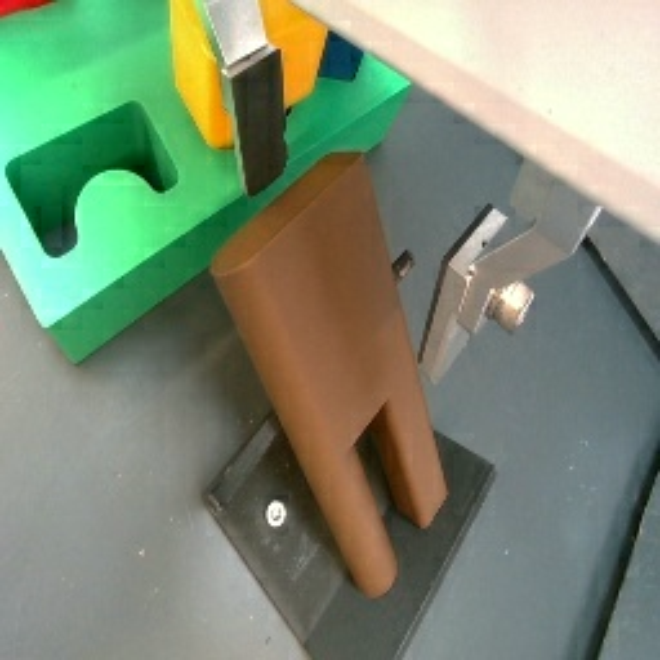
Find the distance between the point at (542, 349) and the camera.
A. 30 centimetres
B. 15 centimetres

A

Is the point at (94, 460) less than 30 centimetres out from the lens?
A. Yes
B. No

A

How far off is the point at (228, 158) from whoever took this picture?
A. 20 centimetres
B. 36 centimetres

A

